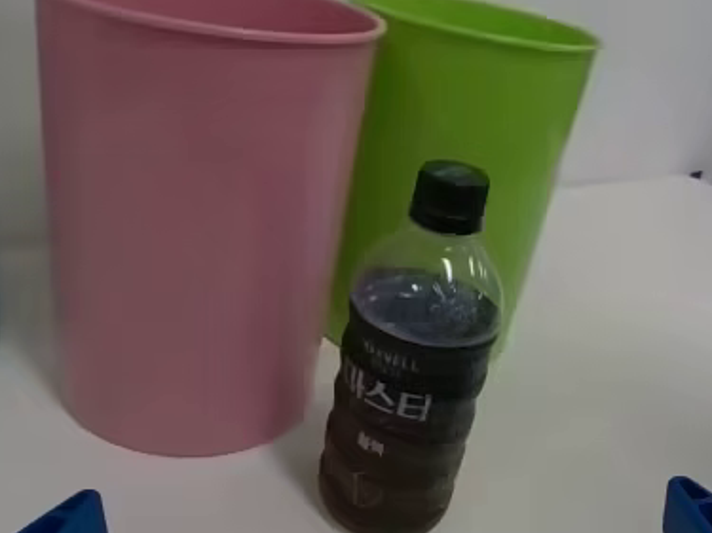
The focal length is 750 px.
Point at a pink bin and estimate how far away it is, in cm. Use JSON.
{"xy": [188, 200], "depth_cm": 32.1}
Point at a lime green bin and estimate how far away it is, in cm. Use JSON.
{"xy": [475, 103], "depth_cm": 41.3}
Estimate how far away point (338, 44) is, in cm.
31.3
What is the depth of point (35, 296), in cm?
50.1
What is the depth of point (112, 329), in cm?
35.7
